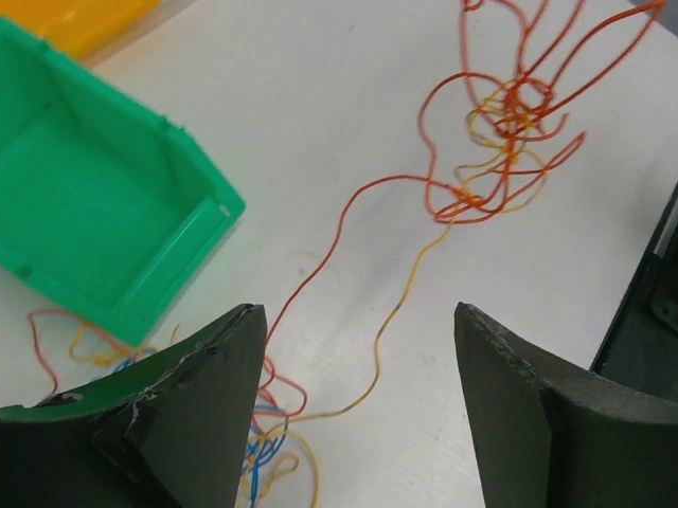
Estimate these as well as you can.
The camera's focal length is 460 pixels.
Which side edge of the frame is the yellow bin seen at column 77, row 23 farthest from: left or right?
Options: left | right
right
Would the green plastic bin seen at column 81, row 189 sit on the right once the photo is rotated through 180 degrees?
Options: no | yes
yes
